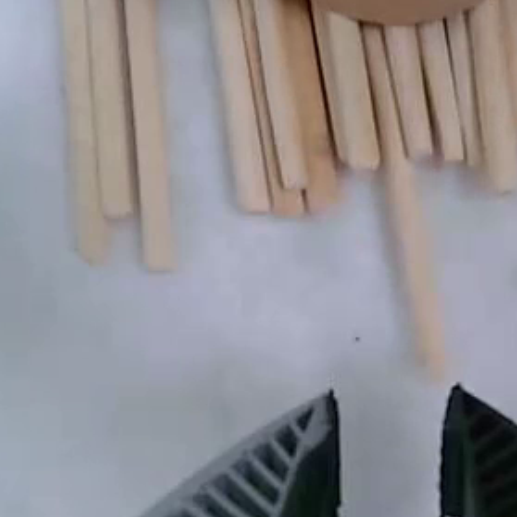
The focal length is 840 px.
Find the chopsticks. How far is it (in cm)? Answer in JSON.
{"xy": [347, 97], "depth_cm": 17.0}
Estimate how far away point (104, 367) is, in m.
0.195
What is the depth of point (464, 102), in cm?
17.3
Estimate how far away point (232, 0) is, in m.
0.177
